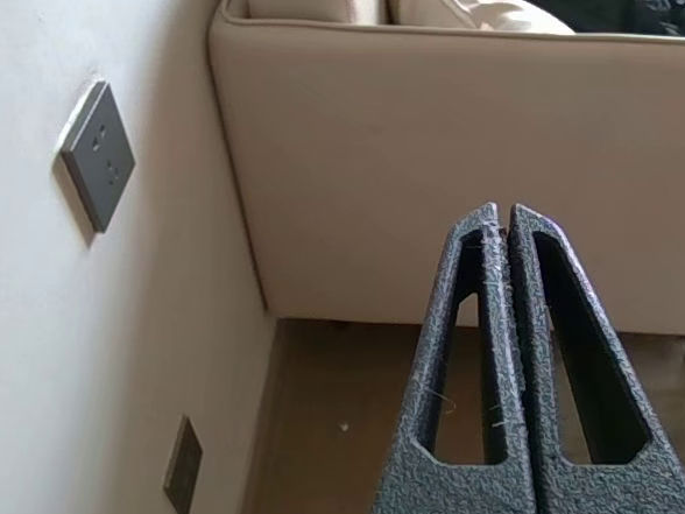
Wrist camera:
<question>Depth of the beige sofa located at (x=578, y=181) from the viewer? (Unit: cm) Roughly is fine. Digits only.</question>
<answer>95</answer>
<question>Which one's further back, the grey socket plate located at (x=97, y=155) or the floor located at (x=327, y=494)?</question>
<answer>floor</answer>
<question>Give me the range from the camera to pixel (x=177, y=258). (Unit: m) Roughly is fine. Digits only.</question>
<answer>0.81</answer>
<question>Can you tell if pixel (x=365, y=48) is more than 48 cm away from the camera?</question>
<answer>yes</answer>
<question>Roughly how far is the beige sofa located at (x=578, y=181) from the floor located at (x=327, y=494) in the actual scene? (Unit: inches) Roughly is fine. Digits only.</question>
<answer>25</answer>
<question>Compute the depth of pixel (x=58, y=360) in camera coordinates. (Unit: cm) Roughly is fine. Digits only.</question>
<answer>57</answer>
